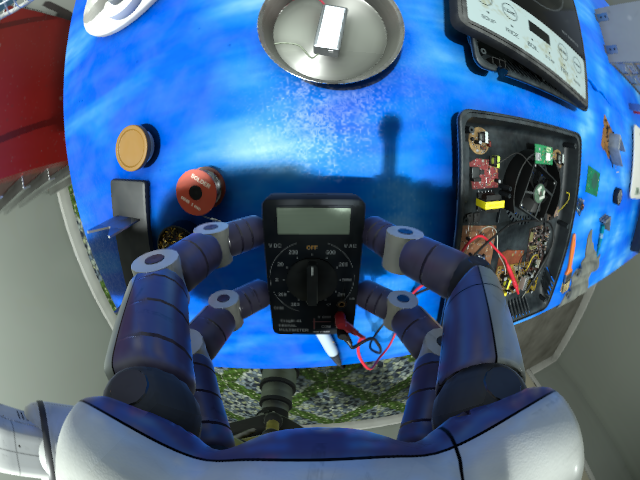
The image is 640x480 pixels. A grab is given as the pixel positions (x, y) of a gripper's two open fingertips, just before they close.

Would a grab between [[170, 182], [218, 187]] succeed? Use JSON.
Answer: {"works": false, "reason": "finger_hits_object"}

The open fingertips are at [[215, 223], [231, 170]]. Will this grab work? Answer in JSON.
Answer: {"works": false, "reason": "slips"}

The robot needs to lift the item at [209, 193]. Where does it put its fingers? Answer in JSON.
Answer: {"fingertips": [[192, 160], [215, 216]]}

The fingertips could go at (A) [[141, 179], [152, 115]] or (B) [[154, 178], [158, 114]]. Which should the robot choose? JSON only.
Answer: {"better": "A", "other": "slips"}

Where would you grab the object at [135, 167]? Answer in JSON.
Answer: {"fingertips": [[140, 117], [141, 177]]}

